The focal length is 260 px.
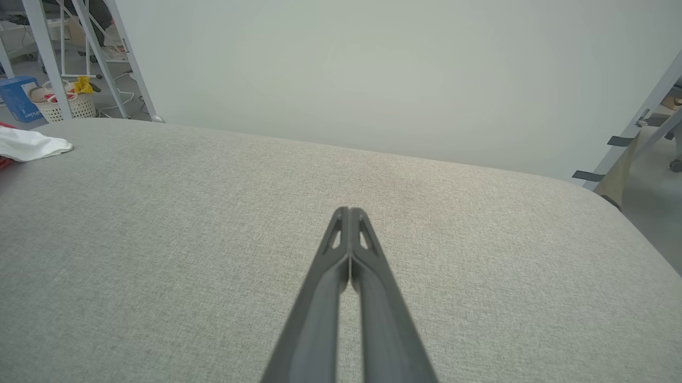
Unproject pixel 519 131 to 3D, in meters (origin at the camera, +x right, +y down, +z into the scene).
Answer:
(0.382, -0.124, 0.554)

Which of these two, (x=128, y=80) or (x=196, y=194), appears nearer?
(x=196, y=194)

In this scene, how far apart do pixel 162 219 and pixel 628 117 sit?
2.626ft

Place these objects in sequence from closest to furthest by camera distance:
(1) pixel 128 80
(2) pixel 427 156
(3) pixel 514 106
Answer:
1. (3) pixel 514 106
2. (2) pixel 427 156
3. (1) pixel 128 80

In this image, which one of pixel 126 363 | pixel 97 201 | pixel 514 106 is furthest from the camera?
pixel 514 106

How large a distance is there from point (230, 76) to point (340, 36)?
0.298m

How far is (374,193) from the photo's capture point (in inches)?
13.60

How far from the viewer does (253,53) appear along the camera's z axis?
59.9 cm

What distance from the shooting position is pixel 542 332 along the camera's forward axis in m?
0.213

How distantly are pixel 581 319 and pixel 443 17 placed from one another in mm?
493

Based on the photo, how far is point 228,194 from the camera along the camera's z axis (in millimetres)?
322

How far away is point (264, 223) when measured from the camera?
28.8 centimetres

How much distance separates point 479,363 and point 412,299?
0.065m

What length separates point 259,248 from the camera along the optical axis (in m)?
0.262

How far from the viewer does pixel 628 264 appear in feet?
0.936

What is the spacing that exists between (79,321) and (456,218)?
1.240 ft

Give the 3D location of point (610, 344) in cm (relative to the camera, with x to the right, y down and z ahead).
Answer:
(22.8, 13.1, 20.8)

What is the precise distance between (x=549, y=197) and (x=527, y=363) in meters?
0.274

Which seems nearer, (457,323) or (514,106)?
(457,323)

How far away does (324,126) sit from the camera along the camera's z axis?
0.665 m

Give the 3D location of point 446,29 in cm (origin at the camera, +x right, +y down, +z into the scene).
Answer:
(19.6, -29.5, 47.7)

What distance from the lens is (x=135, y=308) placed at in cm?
21.2

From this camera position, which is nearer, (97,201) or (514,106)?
(97,201)
